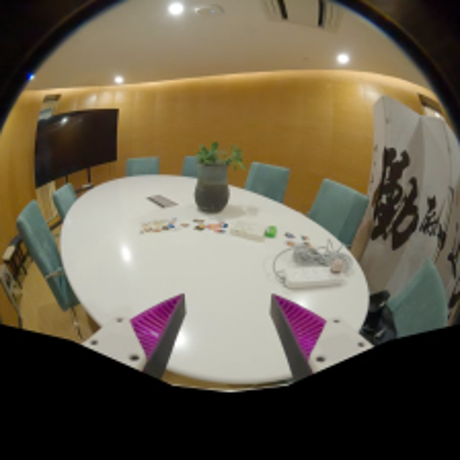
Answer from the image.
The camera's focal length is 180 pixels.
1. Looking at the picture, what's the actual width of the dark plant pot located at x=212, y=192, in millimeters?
181 mm
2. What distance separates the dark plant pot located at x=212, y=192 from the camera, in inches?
37.0 in
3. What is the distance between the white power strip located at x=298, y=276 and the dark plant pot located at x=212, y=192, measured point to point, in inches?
24.4 in
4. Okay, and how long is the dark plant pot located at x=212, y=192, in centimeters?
25.8 cm
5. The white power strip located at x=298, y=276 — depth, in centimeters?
53.5 cm
